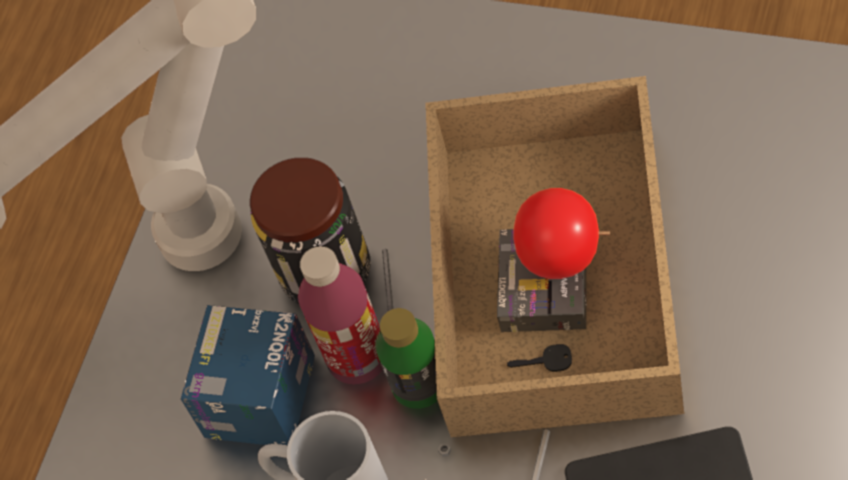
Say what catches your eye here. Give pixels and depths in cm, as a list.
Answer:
- bottle (408, 358): 156.8 cm
- key (548, 358): 163.4 cm

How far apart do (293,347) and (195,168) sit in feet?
0.581

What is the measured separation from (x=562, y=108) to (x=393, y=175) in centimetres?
17.4

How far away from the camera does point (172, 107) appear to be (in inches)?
61.98

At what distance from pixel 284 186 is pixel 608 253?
29.7 cm

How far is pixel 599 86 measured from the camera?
1.689 m

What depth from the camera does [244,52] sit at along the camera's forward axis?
1871mm

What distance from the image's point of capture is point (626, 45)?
1800 millimetres

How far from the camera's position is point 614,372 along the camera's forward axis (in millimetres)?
1541

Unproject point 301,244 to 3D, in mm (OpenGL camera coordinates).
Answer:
(-105, -4, -1609)

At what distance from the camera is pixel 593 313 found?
5.426ft

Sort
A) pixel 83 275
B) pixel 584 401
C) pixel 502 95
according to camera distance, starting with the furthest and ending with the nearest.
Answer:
pixel 83 275, pixel 502 95, pixel 584 401

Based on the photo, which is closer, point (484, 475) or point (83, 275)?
point (484, 475)

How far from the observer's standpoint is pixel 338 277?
1.546 m

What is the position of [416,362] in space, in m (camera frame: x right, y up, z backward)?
(-0.006, -0.102, -1.571)

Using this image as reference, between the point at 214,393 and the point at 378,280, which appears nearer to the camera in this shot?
the point at 214,393

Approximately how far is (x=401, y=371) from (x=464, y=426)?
7.6cm

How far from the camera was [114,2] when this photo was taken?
288.7 centimetres
